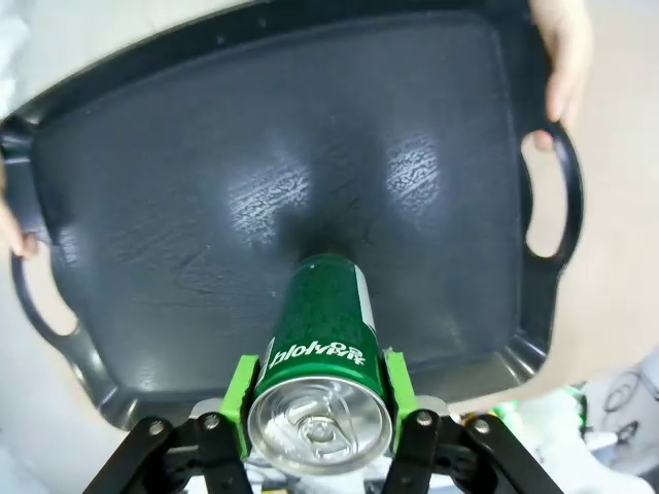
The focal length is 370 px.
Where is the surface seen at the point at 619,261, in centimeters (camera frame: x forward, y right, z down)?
(44.5, 43.4, 0.7)

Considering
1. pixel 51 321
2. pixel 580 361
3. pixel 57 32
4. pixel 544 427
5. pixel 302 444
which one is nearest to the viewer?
pixel 302 444

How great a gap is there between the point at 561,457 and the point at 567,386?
15.8 cm

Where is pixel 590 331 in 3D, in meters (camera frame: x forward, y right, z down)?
(0.491, 0.416, 0.119)

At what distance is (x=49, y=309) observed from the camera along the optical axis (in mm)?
545

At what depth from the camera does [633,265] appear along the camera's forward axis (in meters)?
0.445

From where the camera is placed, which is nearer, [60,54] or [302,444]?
[302,444]

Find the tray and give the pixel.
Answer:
(185, 175)

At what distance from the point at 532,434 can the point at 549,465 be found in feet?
0.298

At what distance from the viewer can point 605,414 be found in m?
1.700

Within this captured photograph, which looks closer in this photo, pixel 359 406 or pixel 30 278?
pixel 359 406

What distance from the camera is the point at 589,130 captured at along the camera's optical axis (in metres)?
0.381

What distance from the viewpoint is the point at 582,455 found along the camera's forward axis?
520 mm

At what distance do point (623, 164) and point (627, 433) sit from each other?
2448 millimetres

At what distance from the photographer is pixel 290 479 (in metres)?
0.822

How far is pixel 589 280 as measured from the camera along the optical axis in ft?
1.506

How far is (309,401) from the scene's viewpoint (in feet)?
0.380

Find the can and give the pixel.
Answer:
(324, 329)

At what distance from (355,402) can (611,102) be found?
50.4cm
